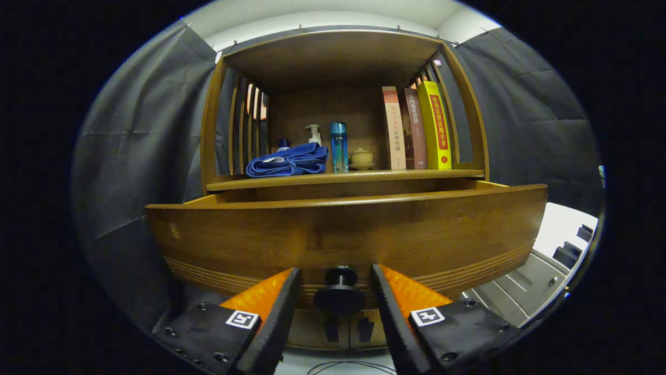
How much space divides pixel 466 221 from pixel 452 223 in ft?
0.06

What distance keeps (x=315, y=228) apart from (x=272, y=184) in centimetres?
18.6

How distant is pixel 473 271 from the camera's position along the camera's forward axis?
0.14 meters

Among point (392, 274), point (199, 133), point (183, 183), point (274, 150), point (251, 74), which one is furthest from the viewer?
point (199, 133)

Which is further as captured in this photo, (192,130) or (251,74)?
(192,130)

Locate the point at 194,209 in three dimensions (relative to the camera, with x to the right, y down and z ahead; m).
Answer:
(-0.142, 0.024, 0.150)

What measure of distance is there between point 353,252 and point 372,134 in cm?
58.6

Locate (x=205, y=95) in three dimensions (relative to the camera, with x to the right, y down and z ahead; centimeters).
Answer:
(-90.9, -77.4, 92.1)

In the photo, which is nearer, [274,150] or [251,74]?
[251,74]

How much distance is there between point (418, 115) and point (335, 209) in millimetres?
466

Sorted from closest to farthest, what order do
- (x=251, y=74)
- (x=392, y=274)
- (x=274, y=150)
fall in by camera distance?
(x=392, y=274)
(x=251, y=74)
(x=274, y=150)

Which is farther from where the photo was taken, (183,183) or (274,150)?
(183,183)

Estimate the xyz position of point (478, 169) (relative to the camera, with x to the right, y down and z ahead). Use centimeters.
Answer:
(28.7, -4.6, 28.0)

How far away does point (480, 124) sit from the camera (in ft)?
0.82

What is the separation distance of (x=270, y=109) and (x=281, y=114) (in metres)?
0.06

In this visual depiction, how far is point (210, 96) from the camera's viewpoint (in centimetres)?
30.2

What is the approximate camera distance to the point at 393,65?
1.460ft

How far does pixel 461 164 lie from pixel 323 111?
520mm

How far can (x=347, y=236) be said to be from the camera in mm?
144

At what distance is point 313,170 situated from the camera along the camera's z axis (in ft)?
1.41

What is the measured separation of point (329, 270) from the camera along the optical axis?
0.15 meters

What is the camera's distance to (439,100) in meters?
0.38

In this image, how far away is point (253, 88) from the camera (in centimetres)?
50.8
